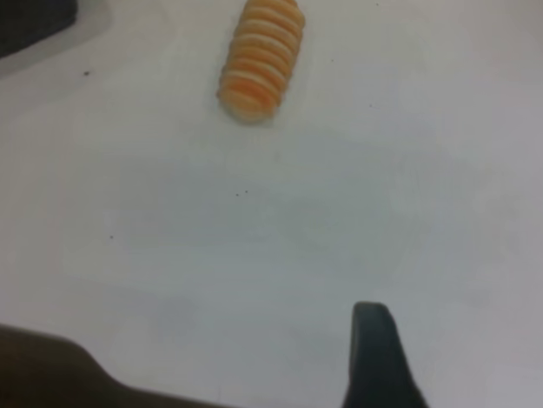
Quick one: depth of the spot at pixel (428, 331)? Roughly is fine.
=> around 426 mm
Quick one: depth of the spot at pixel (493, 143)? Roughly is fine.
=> around 512 mm
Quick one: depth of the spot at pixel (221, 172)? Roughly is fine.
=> around 471 mm
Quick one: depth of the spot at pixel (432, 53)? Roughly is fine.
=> around 555 mm
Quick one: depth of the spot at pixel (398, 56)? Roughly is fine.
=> around 550 mm
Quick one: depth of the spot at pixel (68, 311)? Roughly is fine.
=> around 405 mm
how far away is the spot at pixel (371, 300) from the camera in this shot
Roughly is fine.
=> around 432 mm
